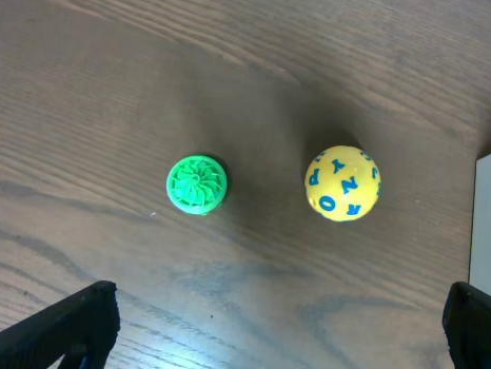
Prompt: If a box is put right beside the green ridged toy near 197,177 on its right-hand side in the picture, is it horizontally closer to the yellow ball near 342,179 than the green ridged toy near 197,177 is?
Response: yes

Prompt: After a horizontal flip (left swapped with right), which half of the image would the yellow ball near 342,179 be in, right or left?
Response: left

